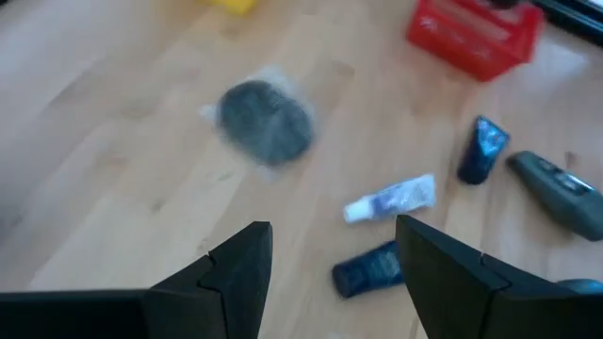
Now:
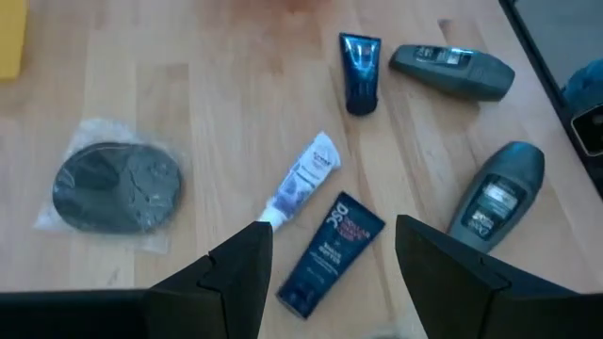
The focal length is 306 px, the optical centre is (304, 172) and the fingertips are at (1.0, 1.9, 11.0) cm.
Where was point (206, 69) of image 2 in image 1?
[366, 80]
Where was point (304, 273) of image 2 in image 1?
[367, 263]
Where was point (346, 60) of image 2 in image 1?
[475, 135]
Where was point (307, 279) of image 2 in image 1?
[367, 268]
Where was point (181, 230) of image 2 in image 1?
[288, 176]
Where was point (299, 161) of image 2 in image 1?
[402, 183]
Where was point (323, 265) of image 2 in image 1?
[384, 267]
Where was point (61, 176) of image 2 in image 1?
[234, 91]
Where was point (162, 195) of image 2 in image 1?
[290, 144]
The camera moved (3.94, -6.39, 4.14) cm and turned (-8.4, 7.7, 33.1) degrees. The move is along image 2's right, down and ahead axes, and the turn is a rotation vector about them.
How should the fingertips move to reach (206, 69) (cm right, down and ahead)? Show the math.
Same point in image 1: (366, 80)
Lens distortion: small
Without the rotation = (366, 80) rotated by (8.4, -7.7, -33.1) degrees = (252, 23)
Disparity in x = 252 - 206 = 46 px
Pixels from centre = 252 - 304 = -52 px
Depth = (focal length * move right - pixels from centre * move ahead) / disparity = (306 * 3.94 - (-52) * 4.14) / 46 = (1205.64 - (-215.28)) / 46 = 1420.92 / 46 = 30.9 cm
Right of the camera = (x - centre x) * depth / focal length = (206 - 304) * 30.9 / 306 = -9.9 cm
Down from the camera = (y - centre y) * depth / focal length = (69 - 172) * 30.9 / 306 = -10.4 cm
From the fingertips = (right, down, depth) - fingertips = (-9.9, -10.4, 30.9) - (1.0, 1.9, 11.0) = (-10.9, -12.3, 19.9) cm
Is that point where the fingertips would close? no
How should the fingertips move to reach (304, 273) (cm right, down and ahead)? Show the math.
Same point in image 1: (367, 263)
Lens distortion: small
Without the rotation = (367, 263) rotated by (8.4, -7.7, -33.1) degrees = (351, 181)
Disparity in y = 181 - 273 = -92 px
Pixels from centre = 181 - 172 = 9 px
Depth = (focal length * move down - pixels from centre * move ahead) / disparity = (306 * (-6.39) - 9 * 4.14) / (-92) = (-1955.34 - 37.26) / (-92) = -1992.6 / (-92) = 21.7 cm
Right of the camera = (x - centre x) * depth / focal length = (304 - 304) * 21.7 / 306 = 0.0 cm
Down from the camera = (y - centre y) * depth / focal length = (273 - 172) * 21.7 / 306 = 7.2 cm
From the fingertips = (right, down, depth) - fingertips = (0.0, 7.2, 21.7) - (1.0, 1.9, 11.0) = (-1.0, 5.3, 10.7) cm
Is that point where the fingertips would close? no
